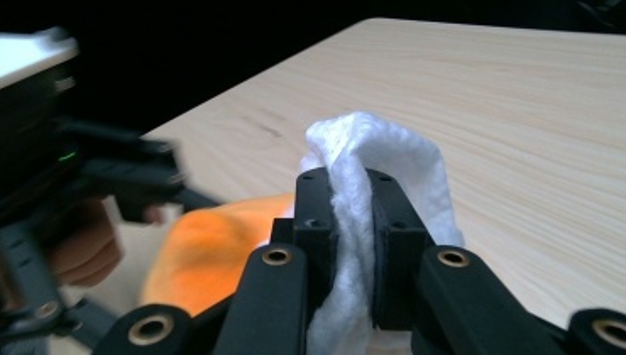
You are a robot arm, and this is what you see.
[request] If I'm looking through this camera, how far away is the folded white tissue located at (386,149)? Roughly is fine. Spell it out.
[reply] Four inches.
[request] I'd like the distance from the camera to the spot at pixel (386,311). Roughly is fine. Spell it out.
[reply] Three inches.
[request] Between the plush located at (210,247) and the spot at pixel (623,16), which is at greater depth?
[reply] The spot at pixel (623,16).
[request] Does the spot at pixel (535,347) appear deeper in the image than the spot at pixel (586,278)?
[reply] No.
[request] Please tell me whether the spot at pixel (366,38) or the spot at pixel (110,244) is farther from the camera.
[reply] The spot at pixel (366,38).
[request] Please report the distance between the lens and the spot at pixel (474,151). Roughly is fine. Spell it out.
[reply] Twelve inches.
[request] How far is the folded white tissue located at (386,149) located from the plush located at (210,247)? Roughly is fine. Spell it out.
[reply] Three inches.
